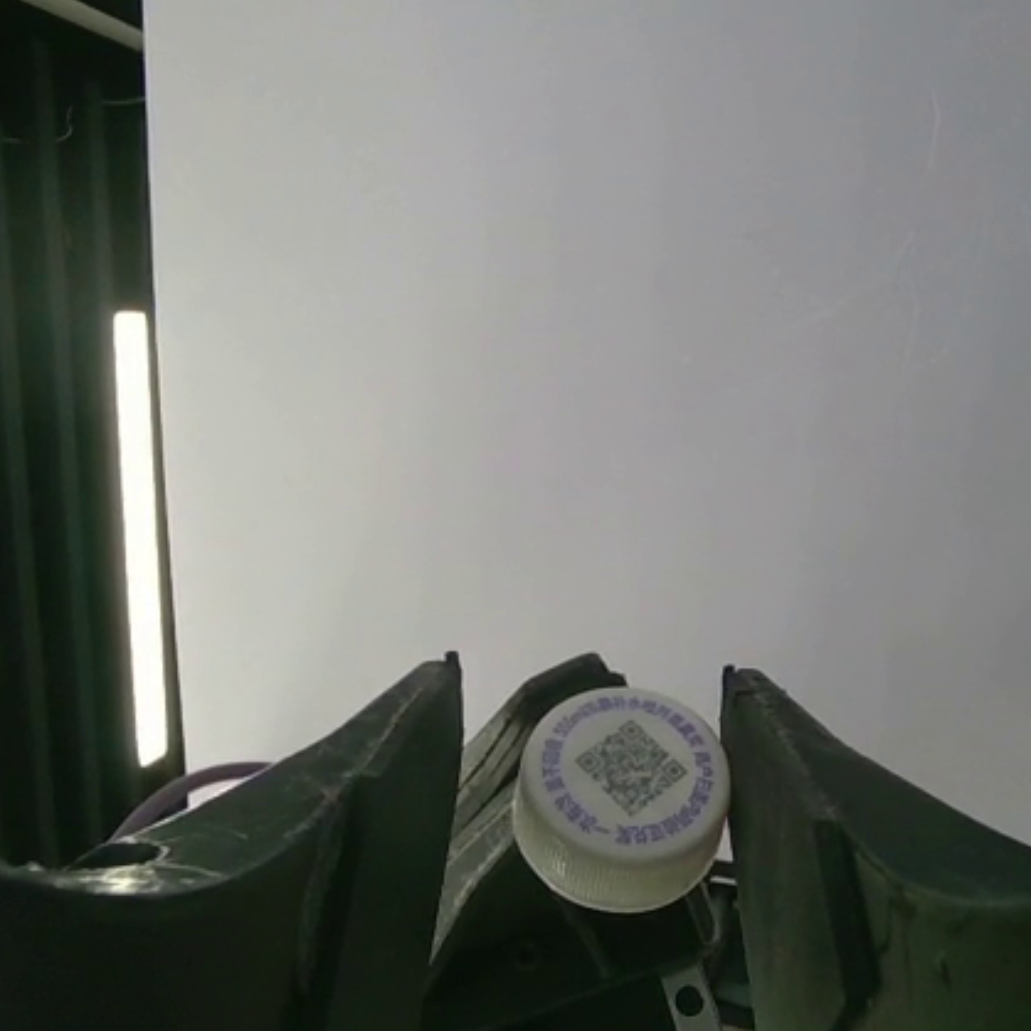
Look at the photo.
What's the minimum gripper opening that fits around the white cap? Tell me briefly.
The white cap is roughly 2.8 cm across.
